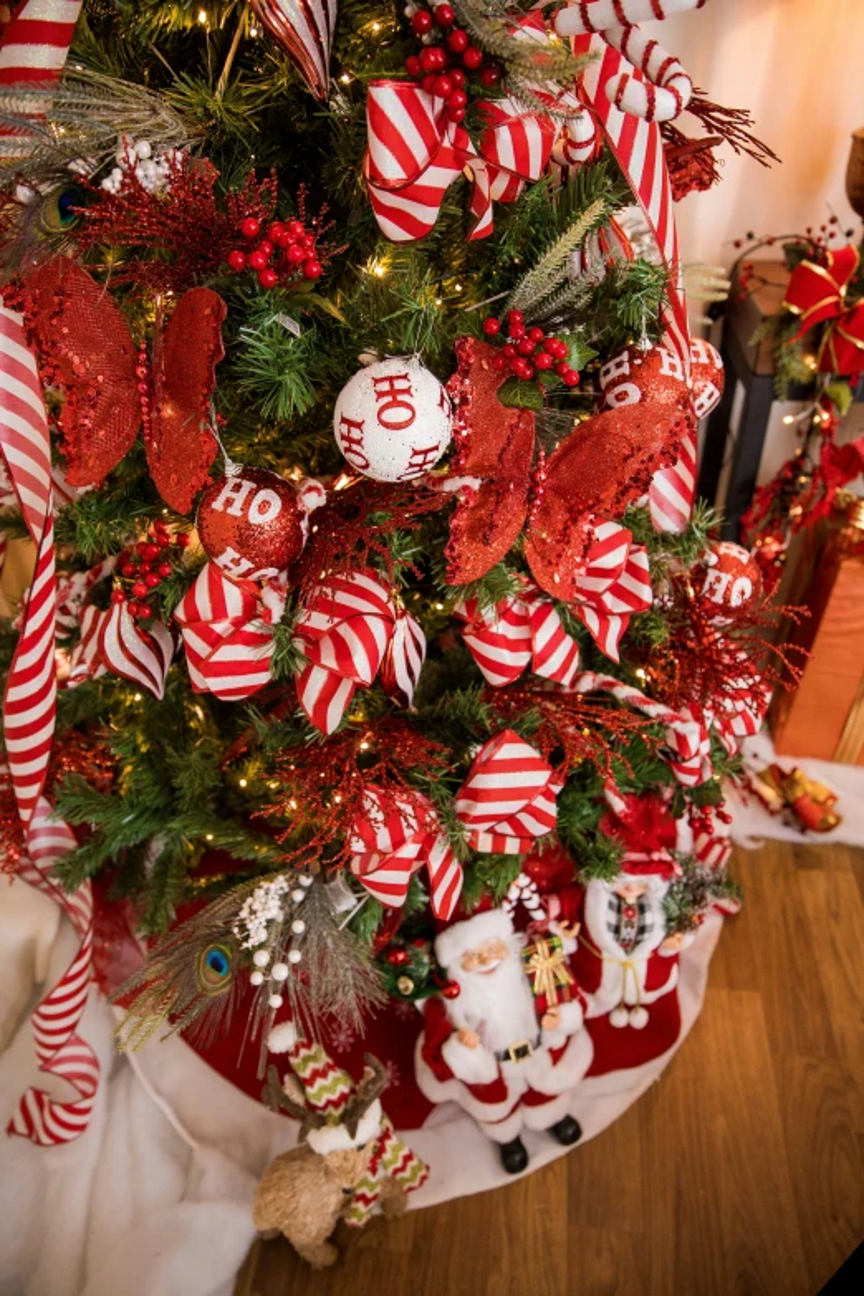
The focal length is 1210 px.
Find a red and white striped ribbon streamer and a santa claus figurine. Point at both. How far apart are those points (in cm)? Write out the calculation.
Red and white striped ribbon streamer: pixel (662, 224), depth ≈ 95.2 cm
Santa claus figurine: pixel (504, 1032), depth ≈ 132.3 cm
Difference in the image plane ≈ 76.2 cm
Depth difference = 132.3 - 95.2 = 37.1 cm
Straight-line distance = √(difference in the image plane² + depth difference²) = √(76.2² + 37.1²) = 84.8 cm
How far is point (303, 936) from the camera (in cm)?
114.9
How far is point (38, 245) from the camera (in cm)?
86.2
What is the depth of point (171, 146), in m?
0.880
